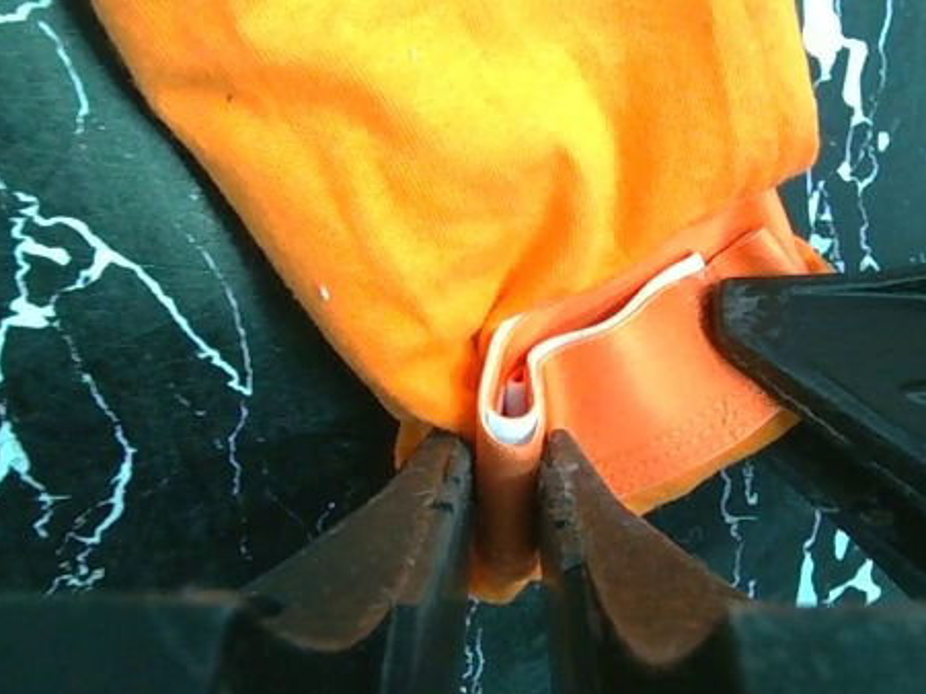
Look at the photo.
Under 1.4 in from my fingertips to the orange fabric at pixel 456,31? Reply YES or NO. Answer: NO
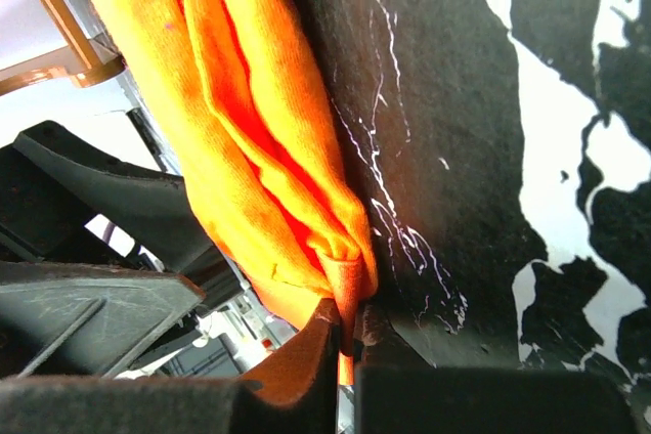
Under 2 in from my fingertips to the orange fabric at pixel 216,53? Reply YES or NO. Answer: NO
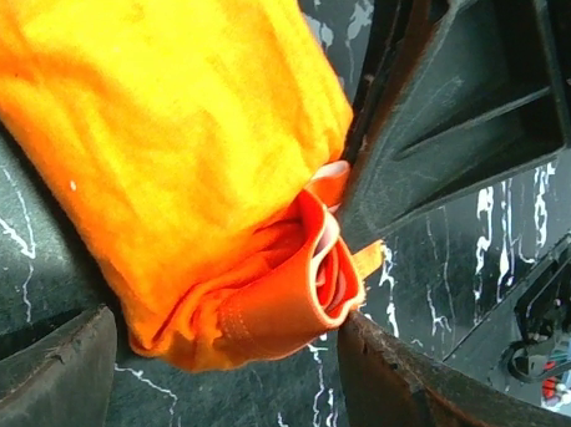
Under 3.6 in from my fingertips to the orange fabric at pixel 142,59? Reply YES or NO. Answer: YES
